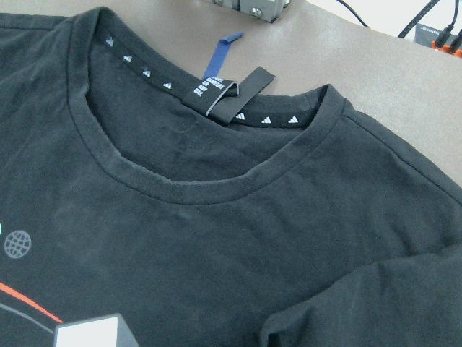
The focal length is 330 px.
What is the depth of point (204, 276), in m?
0.21
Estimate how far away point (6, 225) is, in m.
0.22
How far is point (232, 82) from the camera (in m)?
0.24
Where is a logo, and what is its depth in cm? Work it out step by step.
Location: (18, 242)
Endpoints: (17, 230), (17, 258)
Apparent size = 258 − 230 = 28 px
Physical size ≈ 1.8 cm
Depth = focal length × physical size ÷ apparent size = 330 × 1.8 ÷ 28 = 21.2 cm
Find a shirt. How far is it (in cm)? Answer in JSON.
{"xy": [296, 225], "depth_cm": 22.0}
